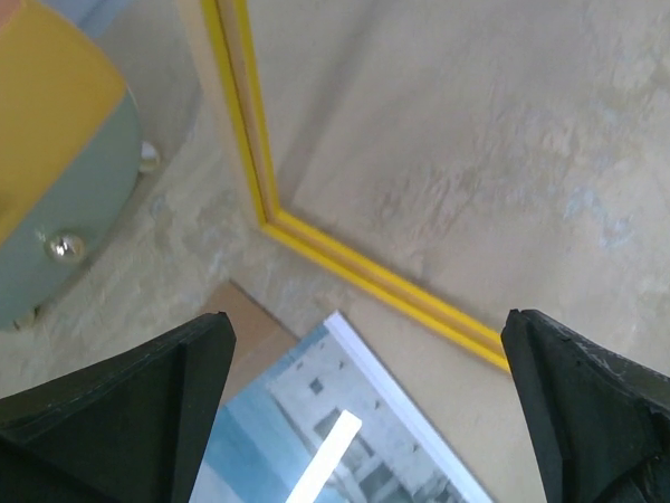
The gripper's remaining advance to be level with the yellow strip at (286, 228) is 17.9 centimetres.
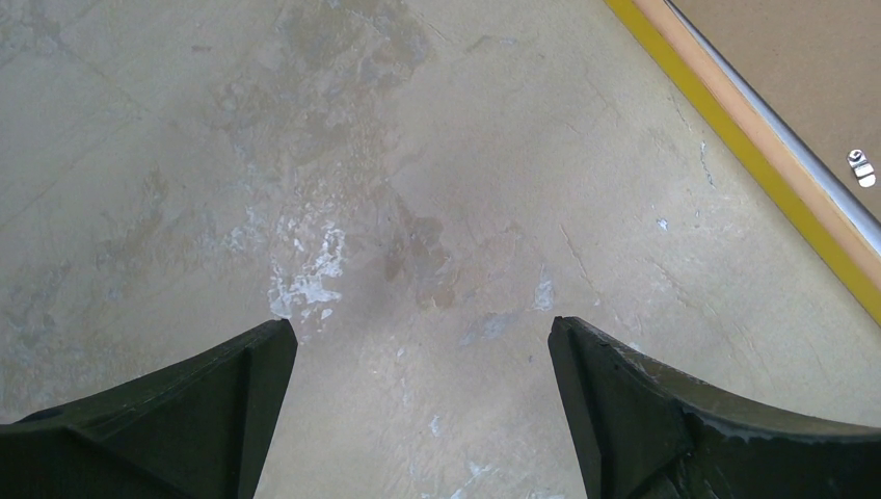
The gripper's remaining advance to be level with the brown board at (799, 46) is 19.6 centimetres.
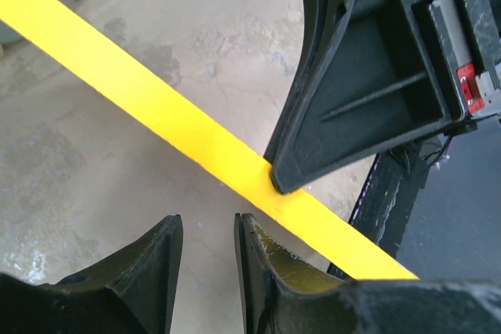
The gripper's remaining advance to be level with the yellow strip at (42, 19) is 3.2 centimetres.
